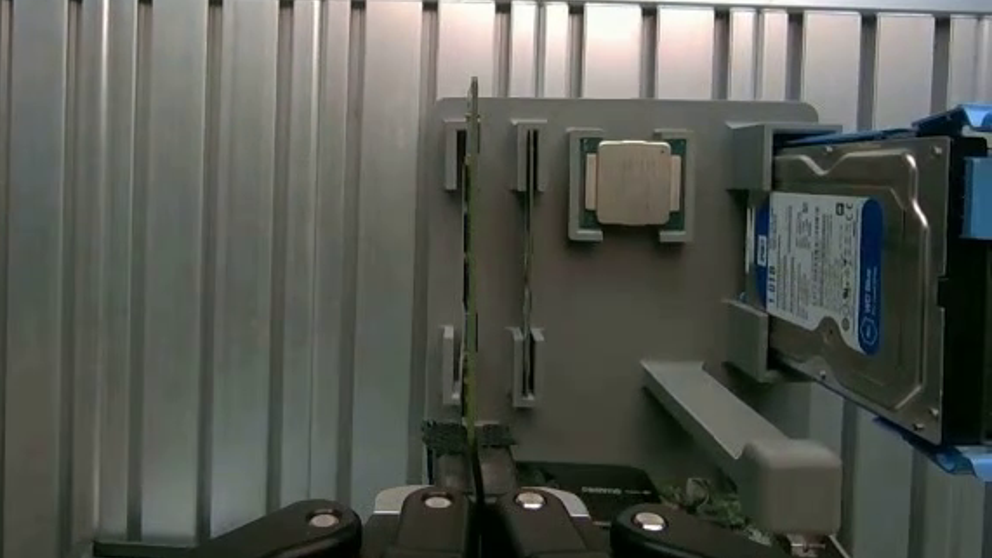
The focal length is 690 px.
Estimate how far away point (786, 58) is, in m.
0.372
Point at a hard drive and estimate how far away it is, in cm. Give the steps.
Position in the image: (853, 285)
Opposite edges: (864, 136), (872, 409)
Span in pixels = √((872 - 864)² + (409 - 136)²) = 273 px
True span ≈ 10.2 cm
Depth = focal length · true span / span in pixels = 690 · 10.2 / 273 = 25.8 cm
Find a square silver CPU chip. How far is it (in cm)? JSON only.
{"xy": [633, 183], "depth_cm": 35.3}
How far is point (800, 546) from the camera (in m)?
0.294
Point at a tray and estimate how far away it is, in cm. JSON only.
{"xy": [610, 338], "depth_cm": 36.9}
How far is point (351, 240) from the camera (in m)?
0.379
